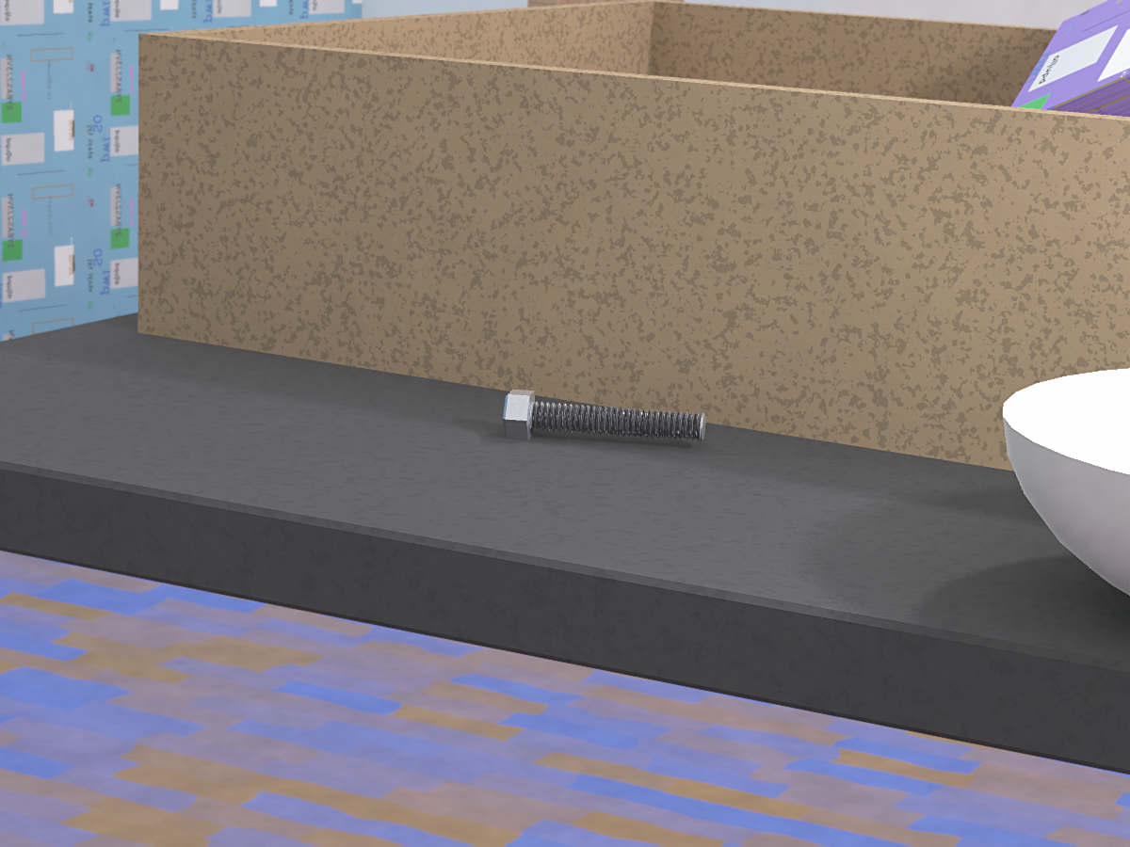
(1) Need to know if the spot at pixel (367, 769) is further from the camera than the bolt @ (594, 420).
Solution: Yes.
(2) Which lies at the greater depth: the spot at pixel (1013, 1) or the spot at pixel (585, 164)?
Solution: spot at pixel (1013, 1)
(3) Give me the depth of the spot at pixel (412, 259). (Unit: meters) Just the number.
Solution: 1.052
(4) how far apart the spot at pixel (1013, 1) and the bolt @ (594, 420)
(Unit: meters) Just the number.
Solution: 3.269
